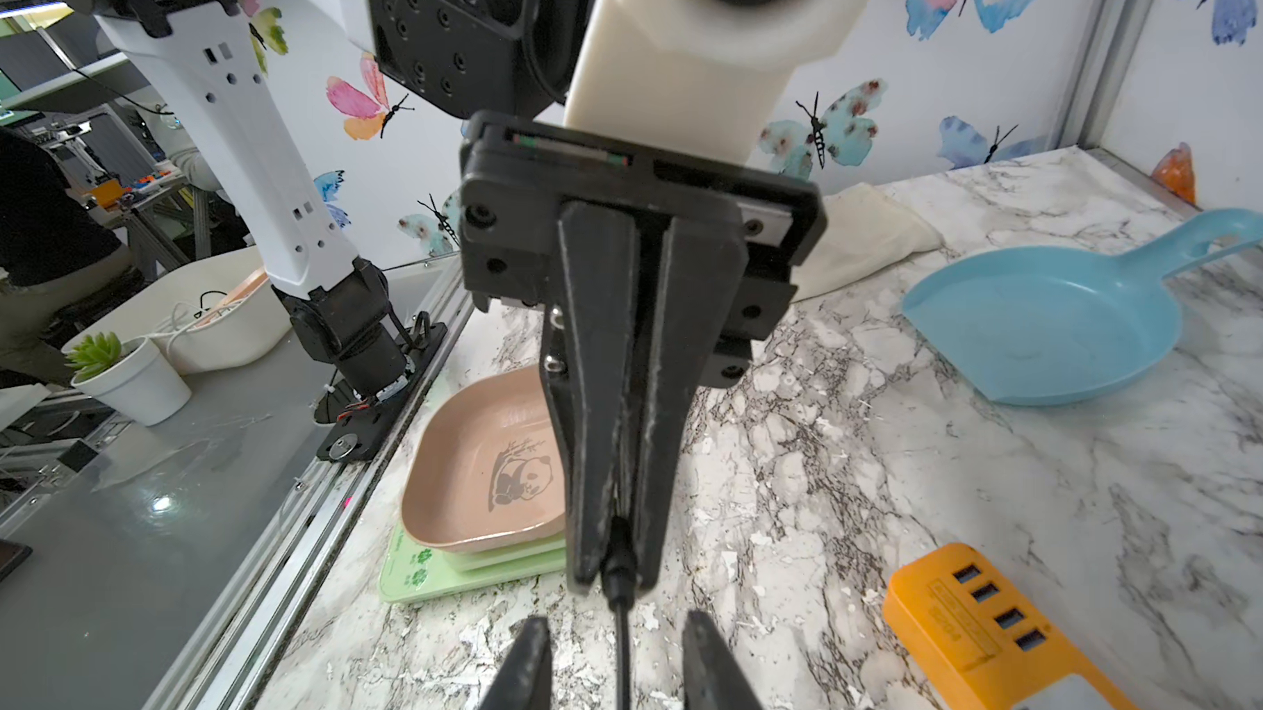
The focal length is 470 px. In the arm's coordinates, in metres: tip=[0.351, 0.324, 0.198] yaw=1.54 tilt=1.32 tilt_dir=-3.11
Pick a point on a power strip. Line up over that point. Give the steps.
Power strip: pixel (1016, 670)
Spot straight below the gripper: below the picture
Error right in the picture ≈ 0.140 m
Error up in the picture ≈ 0.036 m
Picture right, in the arm's axes = (cos(yaw), sin(yaw)) = (cos(1.54), sin(1.54)) = (0.031, 1.000)
Picture up, in the arm's axes = (-sin(yaw), cos(yaw)) = (-1.000, 0.031)
Move = error right × picture right + error up × picture up = 0.140 × (0.031, 1.000) + 0.036 × (-1.000, 0.031) = (-0.032, 0.141) m
New position = tip + move = (0.351, 0.324) + (-0.032, 0.141) = (0.319, 0.465) m
Length of the move = √((-0.032)² + 0.141²) = 0.145 m
Lined up before the move (within 0.02 m)? 0.145 ≥ 0.02, so no
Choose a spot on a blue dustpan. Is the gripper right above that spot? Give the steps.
Blue dustpan: pixel (1059, 325)
Spot straight below the gripper: below the picture
Error right in the picture ≈ 0.298 m
Error up in the picture ≈ 0.246 m
Picture right, in the arm's axes = (cos(yaw), sin(yaw)) = (cos(1.54), sin(1.54)) = (0.031, 1.000)
Picture up, in the arm's axes = (-sin(yaw), cos(yaw)) = (-1.000, 0.031)
Move = error right × picture right + error up × picture up = 0.298 × (0.031, 1.000) + 0.246 × (-1.000, 0.031) = (-0.237, 0.306) m
New position = tip + move = (0.351, 0.324) + (-0.237, 0.306) = (0.114, 0.630) m
Length of the move = √((-0.237)² + 0.306²) = 0.387 m
Lined up (within 0.02 m)? 0.387 ≥ 0.02, so no
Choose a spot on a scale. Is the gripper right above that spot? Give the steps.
Scale: pixel (420, 574)
Spot straight below the gripper: below the picture
Error right in the picture ≈ -0.179 m
Error up in the picture ≈ 0.123 m
Picture right, in the arm's axes = (cos(yaw), sin(yaw)) = (cos(1.54), sin(1.54)) = (0.031, 1.000)
Picture up, in the arm's axes = (-sin(yaw), cos(yaw)) = (-1.000, 0.031)
Move = error right × picture right + error up × picture up = -0.179 × (0.031, 1.000) + 0.123 × (-1.000, 0.031) = (-0.129, -0.175) m
New position = tip + move = (0.351, 0.324) + (-0.129, -0.175) = (0.222, 0.149) m
Length of the move = √((-0.129)² + (-0.175)²) = 0.217 m
Lined up (within 0.02 m)? 0.217 ≥ 0.02, so no
